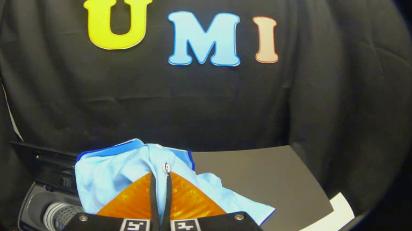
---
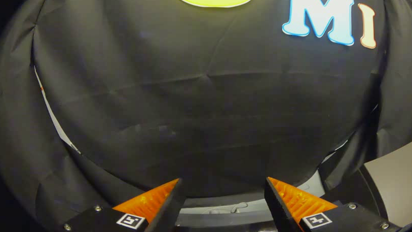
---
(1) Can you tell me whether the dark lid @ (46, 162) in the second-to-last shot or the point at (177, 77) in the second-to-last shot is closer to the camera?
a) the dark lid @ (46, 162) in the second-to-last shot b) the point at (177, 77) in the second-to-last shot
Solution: a)
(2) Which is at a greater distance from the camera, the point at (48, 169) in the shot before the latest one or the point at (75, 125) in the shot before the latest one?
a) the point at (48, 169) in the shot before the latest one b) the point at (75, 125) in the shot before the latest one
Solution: b)
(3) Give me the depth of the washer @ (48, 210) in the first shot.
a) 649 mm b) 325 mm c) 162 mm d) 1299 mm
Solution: b)
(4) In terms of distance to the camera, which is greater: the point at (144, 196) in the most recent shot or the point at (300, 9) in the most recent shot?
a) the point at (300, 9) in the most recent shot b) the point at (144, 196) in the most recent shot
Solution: a)
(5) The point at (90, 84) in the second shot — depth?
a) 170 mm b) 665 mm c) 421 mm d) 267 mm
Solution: c)
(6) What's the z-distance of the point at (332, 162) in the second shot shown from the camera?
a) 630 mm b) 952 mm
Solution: b)
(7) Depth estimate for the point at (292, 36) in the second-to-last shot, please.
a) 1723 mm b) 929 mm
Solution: b)
